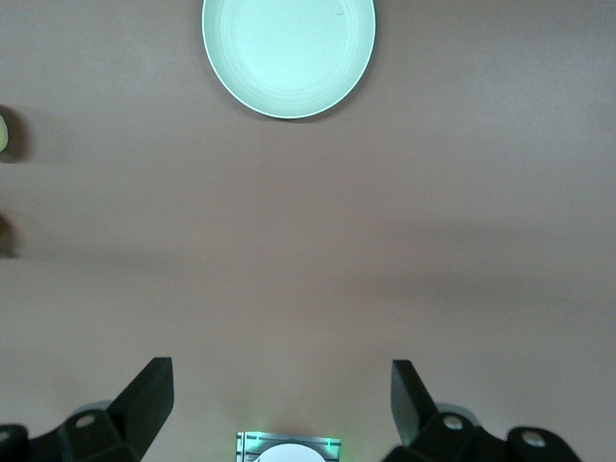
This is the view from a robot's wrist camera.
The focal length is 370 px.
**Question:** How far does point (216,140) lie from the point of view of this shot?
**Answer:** That's 54.7 cm.

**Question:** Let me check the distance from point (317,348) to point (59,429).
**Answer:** My estimate is 55.7 cm.

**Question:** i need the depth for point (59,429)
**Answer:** 10.3 cm.

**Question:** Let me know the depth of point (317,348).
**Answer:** About 63.6 cm.

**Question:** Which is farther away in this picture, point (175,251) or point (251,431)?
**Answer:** It's point (251,431).

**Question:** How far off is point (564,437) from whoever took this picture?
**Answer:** 67.2 cm or so.

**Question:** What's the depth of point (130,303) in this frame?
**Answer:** I'd estimate 62.1 cm.

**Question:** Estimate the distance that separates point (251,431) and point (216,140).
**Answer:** Around 52.4 cm, point to point.

